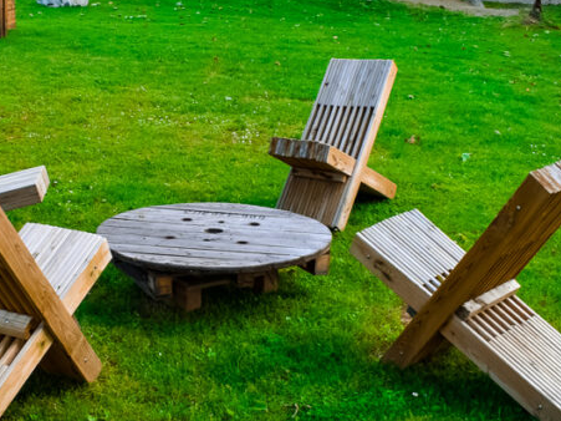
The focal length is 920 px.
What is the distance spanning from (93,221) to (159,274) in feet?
5.39

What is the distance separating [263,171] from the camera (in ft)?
24.8

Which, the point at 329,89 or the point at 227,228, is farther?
the point at 329,89

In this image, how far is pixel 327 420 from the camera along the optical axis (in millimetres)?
4026

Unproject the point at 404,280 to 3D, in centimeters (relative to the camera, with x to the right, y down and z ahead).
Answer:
(58, 33, 441)

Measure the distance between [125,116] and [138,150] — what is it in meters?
1.16

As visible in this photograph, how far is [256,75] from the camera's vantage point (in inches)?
439

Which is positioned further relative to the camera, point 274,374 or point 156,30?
point 156,30

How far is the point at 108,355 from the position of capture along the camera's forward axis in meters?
4.46

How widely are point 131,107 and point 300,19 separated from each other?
752cm

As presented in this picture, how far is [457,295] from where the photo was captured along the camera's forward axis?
406 centimetres

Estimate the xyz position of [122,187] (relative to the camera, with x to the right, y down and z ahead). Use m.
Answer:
(-1.19, -0.17, 6.87)

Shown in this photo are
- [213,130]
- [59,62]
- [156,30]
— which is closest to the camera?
[213,130]

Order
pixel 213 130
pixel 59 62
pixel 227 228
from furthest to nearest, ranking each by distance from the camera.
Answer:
pixel 59 62 > pixel 213 130 > pixel 227 228

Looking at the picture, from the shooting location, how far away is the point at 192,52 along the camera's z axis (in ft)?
40.2

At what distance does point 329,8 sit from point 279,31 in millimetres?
3534

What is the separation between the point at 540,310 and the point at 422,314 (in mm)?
1456

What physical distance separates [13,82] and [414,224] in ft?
21.1

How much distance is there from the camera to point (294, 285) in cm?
543

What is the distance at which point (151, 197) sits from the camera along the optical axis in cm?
667

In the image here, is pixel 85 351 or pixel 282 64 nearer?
pixel 85 351

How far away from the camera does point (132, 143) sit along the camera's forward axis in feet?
26.3

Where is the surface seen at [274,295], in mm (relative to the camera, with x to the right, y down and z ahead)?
(-39, 485, 5268)
